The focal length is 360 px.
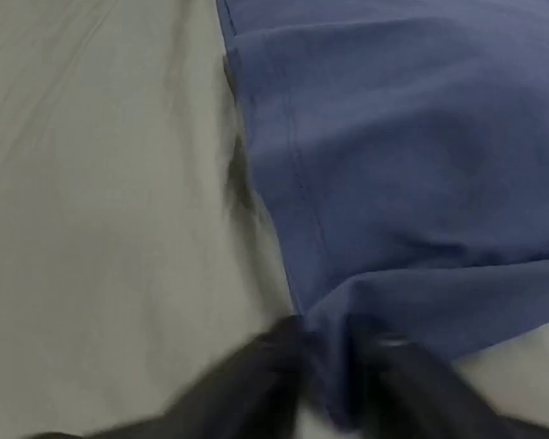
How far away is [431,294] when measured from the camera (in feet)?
0.44

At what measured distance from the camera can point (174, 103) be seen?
19.8cm

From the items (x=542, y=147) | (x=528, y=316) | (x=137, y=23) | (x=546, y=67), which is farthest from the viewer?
(x=137, y=23)

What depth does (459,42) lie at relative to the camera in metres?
0.20

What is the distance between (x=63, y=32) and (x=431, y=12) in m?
0.30

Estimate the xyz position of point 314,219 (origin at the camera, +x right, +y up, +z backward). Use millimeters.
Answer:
(17, 0, -157)

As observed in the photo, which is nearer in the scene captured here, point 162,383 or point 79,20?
point 162,383

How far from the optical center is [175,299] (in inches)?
5.82

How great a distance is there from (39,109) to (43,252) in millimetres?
110

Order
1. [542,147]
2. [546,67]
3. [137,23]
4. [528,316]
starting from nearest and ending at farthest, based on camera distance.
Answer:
[528,316]
[542,147]
[546,67]
[137,23]

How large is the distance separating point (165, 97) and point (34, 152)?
0.09m

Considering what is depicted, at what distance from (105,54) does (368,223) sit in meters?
0.22

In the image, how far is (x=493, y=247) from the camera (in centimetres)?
14.3

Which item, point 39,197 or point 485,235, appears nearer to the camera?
point 485,235

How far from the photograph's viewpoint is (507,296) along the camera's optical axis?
13.4 centimetres

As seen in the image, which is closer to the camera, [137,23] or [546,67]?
[546,67]

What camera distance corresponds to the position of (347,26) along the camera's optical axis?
206mm

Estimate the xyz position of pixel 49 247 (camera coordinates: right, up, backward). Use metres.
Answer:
(-0.113, -0.017, -0.163)

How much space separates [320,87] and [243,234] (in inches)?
3.58

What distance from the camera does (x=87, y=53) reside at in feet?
0.76

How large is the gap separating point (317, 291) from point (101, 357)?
0.10 m

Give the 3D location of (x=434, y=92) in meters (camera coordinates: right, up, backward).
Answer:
(0.088, 0.069, -0.176)

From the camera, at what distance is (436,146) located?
0.538 ft
